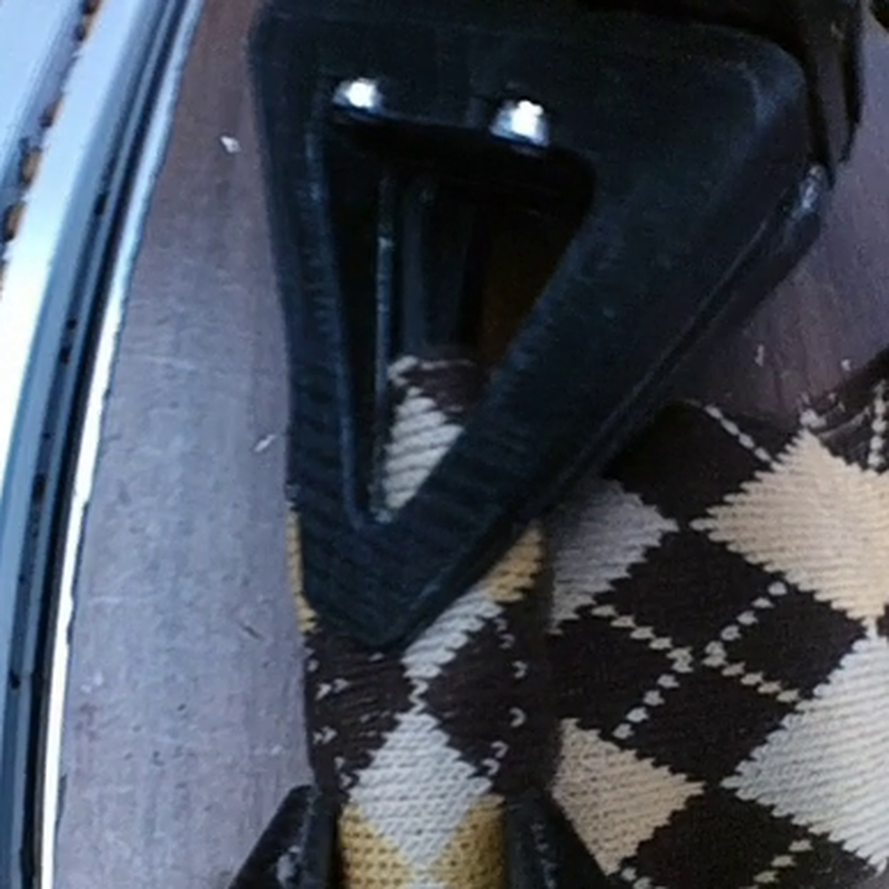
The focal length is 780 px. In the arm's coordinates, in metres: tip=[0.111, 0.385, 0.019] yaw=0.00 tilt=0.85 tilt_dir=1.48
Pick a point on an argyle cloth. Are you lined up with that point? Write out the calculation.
Argyle cloth: pixel (814, 652)
Going straight down, the gripper lands at: (419, 820)
Error right in the picture ≈ 0.058 m
Error up in the picture ≈ 0.019 m
Picture right, in the arm's axes = (cos(yaw), sin(yaw)) = (cos(0.00), sin(0.00)) = (1.000, 0.000)
Picture up, in the arm's axes = (-sin(yaw), cos(yaw)) = (0.000, 1.000)
Move = error right · picture right + error up · picture up = 0.058 · (1.000, 0.000) + 0.019 · (0.000, 1.000) = (0.058, 0.019) m
New position = tip + move = (0.111, 0.385) + (0.058, 0.019) = (0.169, 0.404) m
Distance to move = √(0.058² + 0.019²) = 0.061 m
Lined up (within 0.02 m)? 0.061 ≥ 0.02, so no
